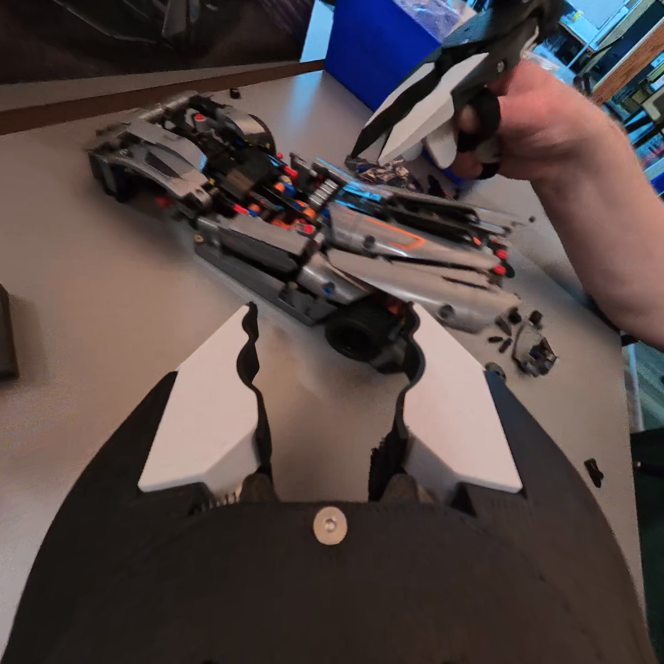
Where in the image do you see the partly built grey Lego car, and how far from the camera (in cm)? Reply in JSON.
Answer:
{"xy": [377, 230], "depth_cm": 16.7}

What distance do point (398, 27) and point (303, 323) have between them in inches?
15.36

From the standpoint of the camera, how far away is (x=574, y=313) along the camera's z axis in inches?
14.89

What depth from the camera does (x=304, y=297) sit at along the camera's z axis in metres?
0.187

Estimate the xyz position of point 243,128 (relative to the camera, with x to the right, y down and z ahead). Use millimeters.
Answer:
(-64, -148, 203)

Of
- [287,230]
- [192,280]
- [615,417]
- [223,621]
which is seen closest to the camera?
[223,621]

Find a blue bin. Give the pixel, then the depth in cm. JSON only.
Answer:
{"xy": [370, 46], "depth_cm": 36.0}

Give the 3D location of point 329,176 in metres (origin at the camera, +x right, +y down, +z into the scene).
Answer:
(-0.002, -0.119, 0.214)

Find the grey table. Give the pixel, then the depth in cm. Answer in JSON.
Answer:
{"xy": [90, 287], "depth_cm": 16.7}

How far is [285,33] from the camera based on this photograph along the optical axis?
0.345 metres

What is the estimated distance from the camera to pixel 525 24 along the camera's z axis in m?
0.198

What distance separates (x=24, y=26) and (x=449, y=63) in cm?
31.5

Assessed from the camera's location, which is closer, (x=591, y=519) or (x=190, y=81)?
(x=591, y=519)

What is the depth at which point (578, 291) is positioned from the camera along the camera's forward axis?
0.412m

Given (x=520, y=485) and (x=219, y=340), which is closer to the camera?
(x=520, y=485)

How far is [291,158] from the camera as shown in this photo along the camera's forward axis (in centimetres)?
22.9

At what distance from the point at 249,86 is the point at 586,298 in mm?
533

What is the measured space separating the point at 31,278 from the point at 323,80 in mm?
435

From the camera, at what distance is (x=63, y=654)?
0.121 feet

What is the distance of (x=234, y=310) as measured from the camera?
0.196 m
